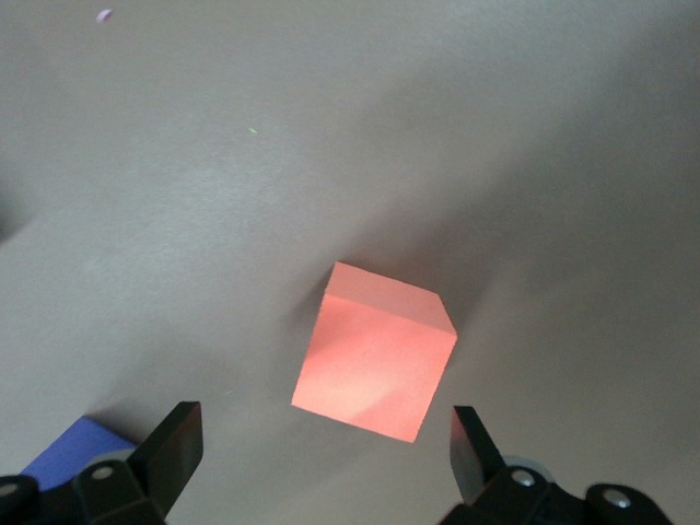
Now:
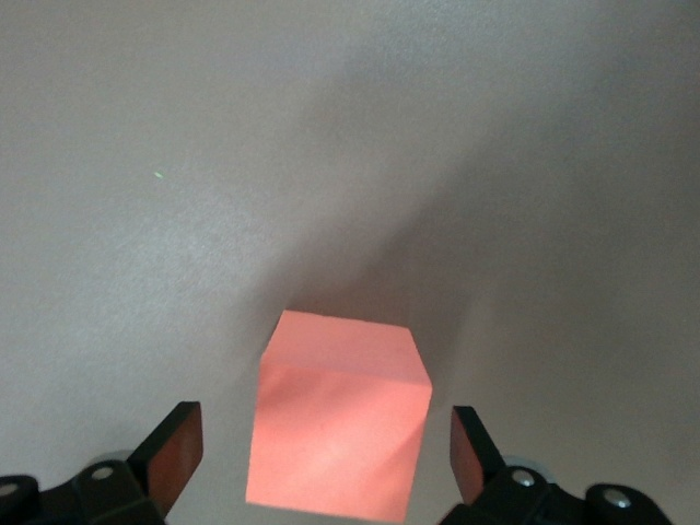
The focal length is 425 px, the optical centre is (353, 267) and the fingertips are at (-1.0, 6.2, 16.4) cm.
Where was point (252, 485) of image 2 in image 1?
[298, 391]
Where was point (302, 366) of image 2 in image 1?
[352, 302]
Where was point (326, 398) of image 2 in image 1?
[367, 331]
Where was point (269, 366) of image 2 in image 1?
[325, 297]
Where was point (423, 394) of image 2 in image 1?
[449, 340]
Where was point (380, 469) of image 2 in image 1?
[402, 396]
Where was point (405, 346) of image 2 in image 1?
[435, 305]
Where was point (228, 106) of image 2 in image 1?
[321, 81]
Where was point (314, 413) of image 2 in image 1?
[356, 342]
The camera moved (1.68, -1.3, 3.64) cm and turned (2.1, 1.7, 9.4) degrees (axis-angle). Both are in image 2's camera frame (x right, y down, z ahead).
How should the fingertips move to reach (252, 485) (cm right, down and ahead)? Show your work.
Match in image 1: (298, 391)
Lens distortion: small
Corrected for the turn = (298, 391) rotated by (-2.1, -1.7, -9.4) degrees = (307, 417)
Disparity in y = 417 - 485 = -68 px
Pixels from centre = 417 - 267 = 150 px
Depth = (focal length × move down - pixels from centre × move ahead) / disparity = (425 × (-1.3) - 150 × 3.64) / (-68) = (-552.5 - 546) / (-68) = -1098.5 / (-68) = 16.2 cm
Right of the camera = (x - centre x) × depth / focal length = (252 - 353) × 16.2 / 425 = -3.8 cm
Down from the camera = (y - centre y) × depth / focal length = (485 - 267) × 16.2 / 425 = 8.3 cm
From the fingertips = (right, down, depth) - fingertips = (-3.8, 8.3, 16.2) - (-1.0, 6.2, 16.4) = (-2.8, 2.1, -0.2) cm
Between the fingers? no
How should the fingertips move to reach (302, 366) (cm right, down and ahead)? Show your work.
Match in image 1: (352, 302)
Lens distortion: small
Corrected for the turn = (352, 302) rotated by (-2.1, -1.7, -9.4) degrees = (346, 318)
Disparity in y = 318 - 366 = -48 px
Pixels from centre = 318 - 267 = 51 px
Depth = (focal length × move down - pixels from centre × move ahead) / disparity = (425 × (-1.3) - 51 × 3.64) / (-48) = (-552.5 - 185.64) / (-48) = -738.14 / (-48) = 15.4 cm
Right of the camera = (x - centre x) × depth / focal length = (302 - 353) × 15.4 / 425 = -1.8 cm
Down from the camera = (y - centre y) × depth / focal length = (366 - 267) × 15.4 / 425 = 3.6 cm
From the fingertips = (right, down, depth) - fingertips = (-1.8, 3.6, 15.4) - (-1.0, 6.2, 16.4) = (-0.8, -2.6, -1.0) cm
Between the fingers? no
